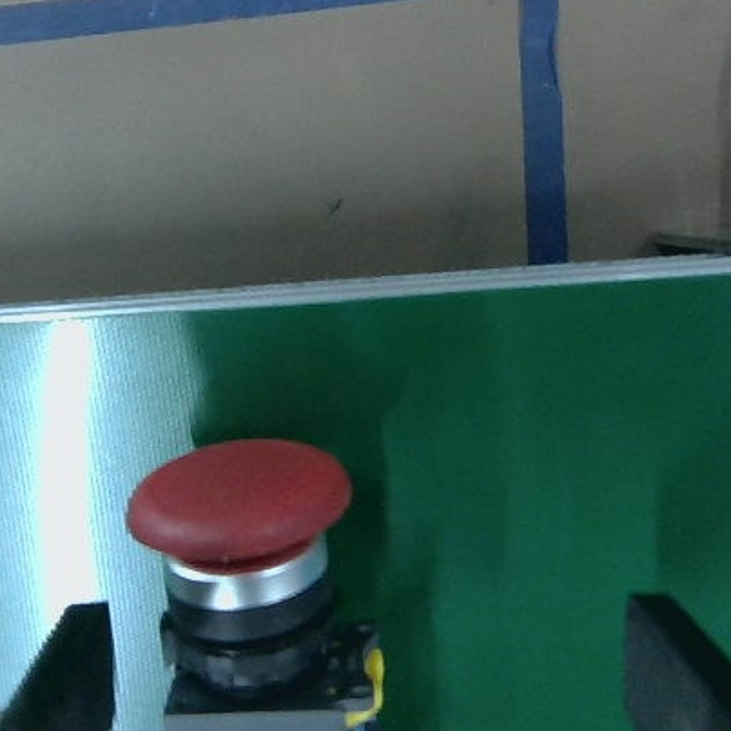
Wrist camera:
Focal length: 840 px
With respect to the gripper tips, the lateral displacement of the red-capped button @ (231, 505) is 2.3 cm to the left.
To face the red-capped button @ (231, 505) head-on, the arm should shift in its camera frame up.
